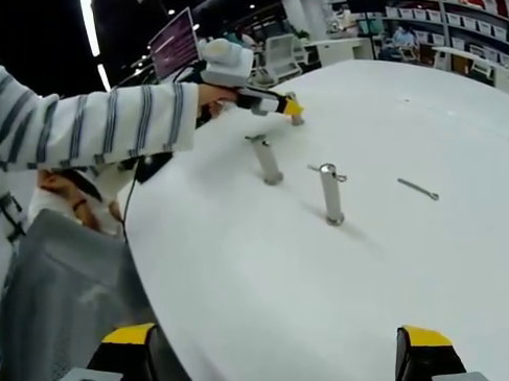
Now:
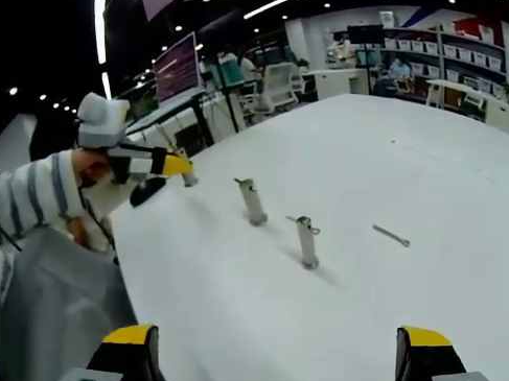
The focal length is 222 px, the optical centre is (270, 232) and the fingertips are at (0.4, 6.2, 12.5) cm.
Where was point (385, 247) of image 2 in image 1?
[412, 201]
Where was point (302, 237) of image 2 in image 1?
[326, 188]
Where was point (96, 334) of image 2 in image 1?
[107, 322]
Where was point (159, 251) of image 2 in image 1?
[169, 221]
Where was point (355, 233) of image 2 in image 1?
[381, 186]
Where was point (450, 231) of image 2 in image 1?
[477, 186]
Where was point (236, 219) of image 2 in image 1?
[250, 179]
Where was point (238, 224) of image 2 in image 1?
[252, 184]
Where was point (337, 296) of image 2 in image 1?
[367, 255]
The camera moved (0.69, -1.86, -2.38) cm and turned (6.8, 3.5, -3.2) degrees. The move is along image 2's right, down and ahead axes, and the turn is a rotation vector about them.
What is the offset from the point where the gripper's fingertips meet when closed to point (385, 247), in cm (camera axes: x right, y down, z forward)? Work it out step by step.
Match in image 1: (412, 201)
Lens distortion: too large to triangulate
Depth ≈ 23.2 cm
Right of the camera ≈ 13.2 cm
Down from the camera ≈ 1.7 cm
Offset = (right, down, depth) - fingertips = (13.2, 1.7, 23.2) - (0.4, 6.2, 12.5) = (12.8, -4.5, 10.7) cm
Would the fingertips close on that exact spot? no
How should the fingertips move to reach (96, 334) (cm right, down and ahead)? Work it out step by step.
Match in image 1: (107, 322)
Lens distortion: too large to triangulate
Depth ≈ 19.1 cm
Right of the camera ≈ -21.7 cm
Down from the camera ≈ 12.7 cm
Offset = (right, down, depth) - fingertips = (-21.7, 12.7, 19.1) - (0.4, 6.2, 12.5) = (-22.1, 6.5, 6.6) cm
Would the fingertips close on that exact spot? no
